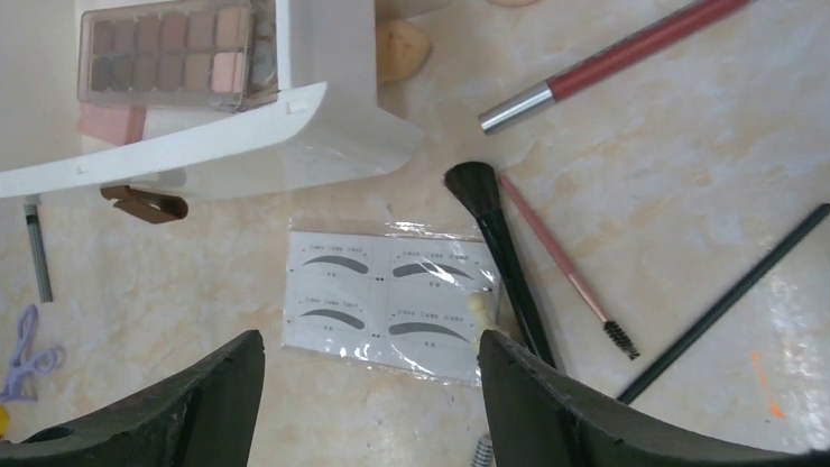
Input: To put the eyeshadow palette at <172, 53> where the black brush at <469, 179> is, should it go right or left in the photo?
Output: right
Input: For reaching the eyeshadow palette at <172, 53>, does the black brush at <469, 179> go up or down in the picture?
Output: up
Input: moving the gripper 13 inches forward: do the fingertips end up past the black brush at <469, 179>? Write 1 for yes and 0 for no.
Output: 1
